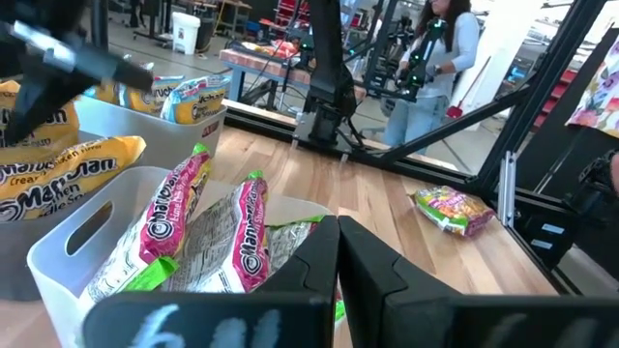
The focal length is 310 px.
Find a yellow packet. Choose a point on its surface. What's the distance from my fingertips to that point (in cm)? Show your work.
Where the fingertips would meet: at (340, 231), depth ≈ 11.0 cm
Yellow packet: at (44, 187), depth ≈ 20.9 cm
Forward = object depth − fingertip depth = 20.9 − 11.0 = 9.9 cm
Right of the fingertips ≈ -19.1 cm
Down from the fingertips ≈ -1.2 cm
Straight-line distance = √(forward² + right² + down²) = √(9.9² + (-19.1)² + (-1.2)²) = 21.5 cm
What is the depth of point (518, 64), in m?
5.118
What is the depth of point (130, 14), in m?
5.618
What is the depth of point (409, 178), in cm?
66.4
